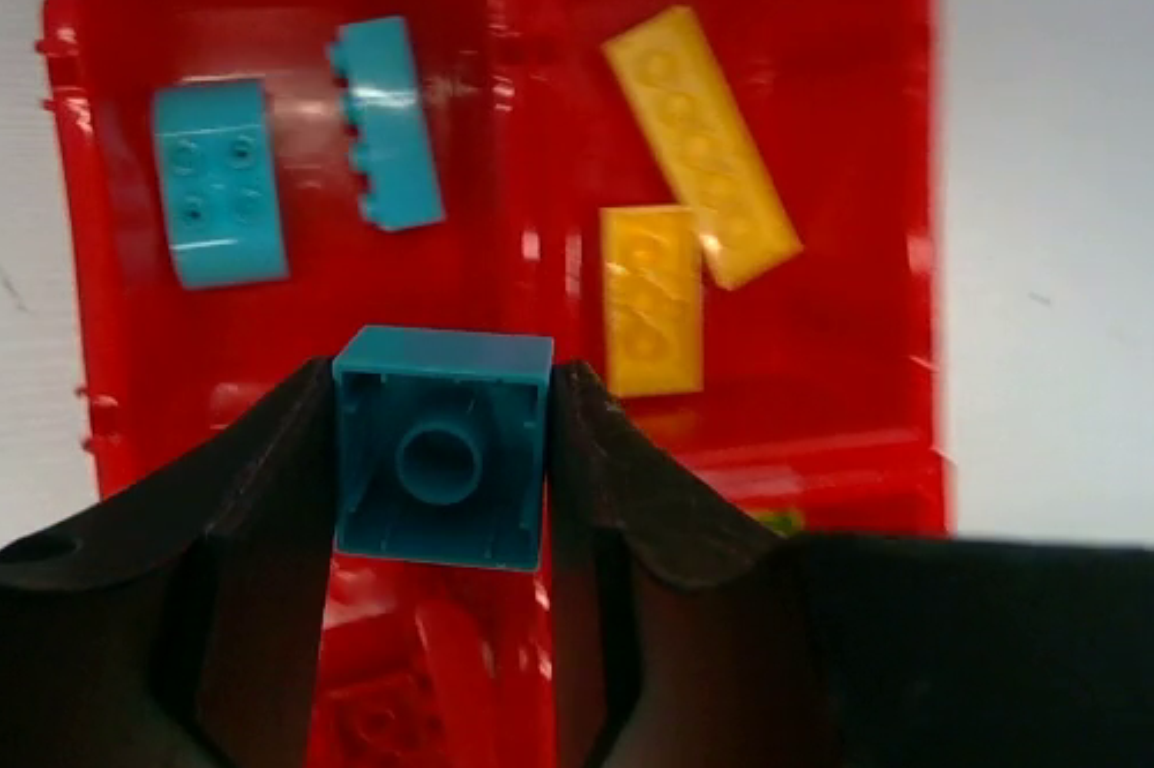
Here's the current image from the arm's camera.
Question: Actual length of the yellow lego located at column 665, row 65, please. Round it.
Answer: Around 9 cm long.

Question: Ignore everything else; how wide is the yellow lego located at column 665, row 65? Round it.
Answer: 3 cm wide.

